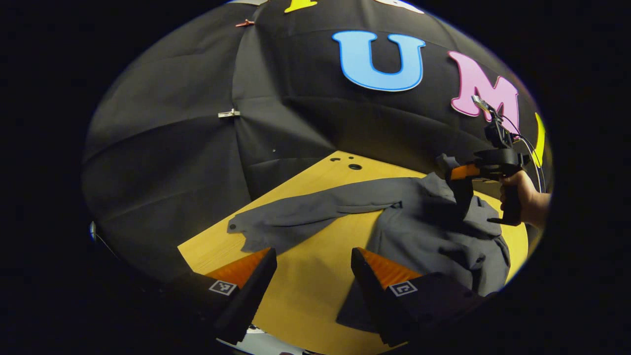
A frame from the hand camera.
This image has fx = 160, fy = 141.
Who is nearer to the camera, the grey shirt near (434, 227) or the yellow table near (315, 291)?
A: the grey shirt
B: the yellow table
B
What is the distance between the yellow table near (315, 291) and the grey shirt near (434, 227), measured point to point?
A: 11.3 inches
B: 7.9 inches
A
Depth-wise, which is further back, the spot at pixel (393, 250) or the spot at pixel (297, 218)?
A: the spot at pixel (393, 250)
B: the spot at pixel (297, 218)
B
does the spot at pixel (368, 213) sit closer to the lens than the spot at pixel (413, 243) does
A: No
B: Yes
A
